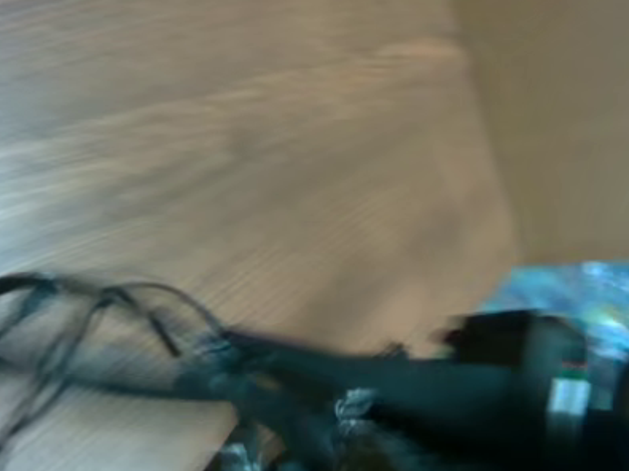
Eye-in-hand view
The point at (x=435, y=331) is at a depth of 75 centimetres.
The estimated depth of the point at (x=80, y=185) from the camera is 43 centimetres.
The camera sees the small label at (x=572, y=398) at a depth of 14 centimetres.
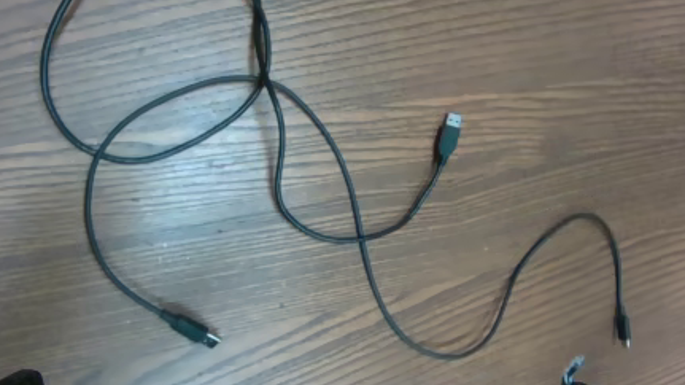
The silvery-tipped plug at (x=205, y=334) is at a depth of 38 centimetres.
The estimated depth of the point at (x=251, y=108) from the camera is 40 centimetres.
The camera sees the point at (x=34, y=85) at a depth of 35 centimetres.
